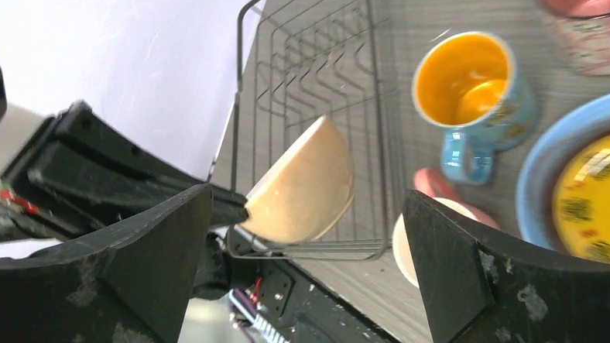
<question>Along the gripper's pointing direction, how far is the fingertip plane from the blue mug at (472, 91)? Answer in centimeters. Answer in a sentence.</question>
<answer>Projected onto the approach axis, the distance from the fingertips to the blue mug at (472, 91) comes to 21.6 centimeters.</answer>
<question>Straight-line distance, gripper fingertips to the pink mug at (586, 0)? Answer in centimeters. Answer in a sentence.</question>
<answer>The pink mug at (586, 0) is located 34.6 centimeters from the end effector's fingertips.</answer>
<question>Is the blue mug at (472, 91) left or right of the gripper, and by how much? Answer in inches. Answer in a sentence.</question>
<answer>Relative to the jaws, the side-to-side position of the blue mug at (472, 91) is 7.3 inches to the right.</answer>
